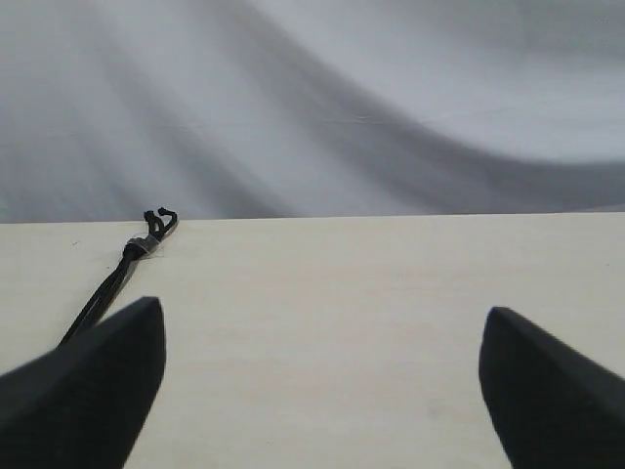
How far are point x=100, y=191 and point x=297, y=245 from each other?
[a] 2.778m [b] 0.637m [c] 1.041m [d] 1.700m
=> [b]
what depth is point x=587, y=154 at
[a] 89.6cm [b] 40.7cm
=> [a]
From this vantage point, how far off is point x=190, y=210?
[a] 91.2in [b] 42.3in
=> [b]
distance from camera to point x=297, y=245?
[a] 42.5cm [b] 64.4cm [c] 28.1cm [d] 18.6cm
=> [b]
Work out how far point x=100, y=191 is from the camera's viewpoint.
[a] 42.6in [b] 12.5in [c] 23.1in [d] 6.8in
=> [a]
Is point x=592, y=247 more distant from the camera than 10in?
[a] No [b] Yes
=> [b]
